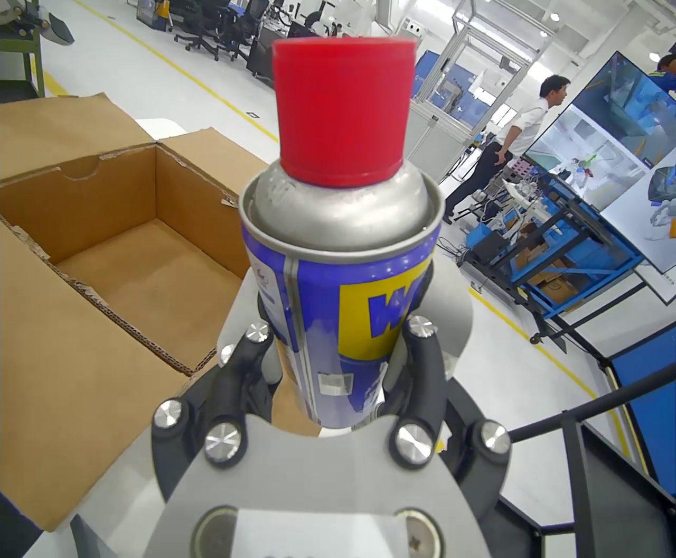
Query: Planning a pinch grasp: is the spray can near x=341, y=221 narrower than the 10 cm finger gap? True or false?
Result: true
Query: Quick one: is the red cap near x=344, y=93 under 6 cm wide? True or false?
Result: true
Query: Camera-to-red cap near x=344, y=93 range, in cm? Digits only.
Result: 5.3
